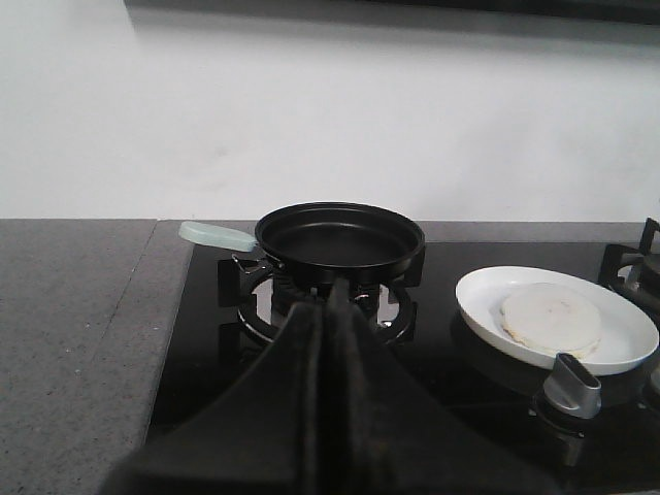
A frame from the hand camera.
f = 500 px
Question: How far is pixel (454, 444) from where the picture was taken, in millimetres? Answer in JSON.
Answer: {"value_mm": 61}

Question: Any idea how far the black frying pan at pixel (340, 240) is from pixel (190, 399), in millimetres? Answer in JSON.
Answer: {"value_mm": 231}

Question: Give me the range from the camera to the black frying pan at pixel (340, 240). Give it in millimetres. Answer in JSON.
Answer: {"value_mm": 547}

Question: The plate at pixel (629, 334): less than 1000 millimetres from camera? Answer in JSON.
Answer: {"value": true}

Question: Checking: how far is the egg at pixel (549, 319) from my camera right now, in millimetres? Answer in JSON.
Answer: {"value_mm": 489}

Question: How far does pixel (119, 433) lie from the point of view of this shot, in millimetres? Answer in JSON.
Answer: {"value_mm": 354}

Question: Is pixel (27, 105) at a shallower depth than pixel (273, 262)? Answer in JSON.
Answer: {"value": false}

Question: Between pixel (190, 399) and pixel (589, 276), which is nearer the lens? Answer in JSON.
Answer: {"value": "pixel (190, 399)"}

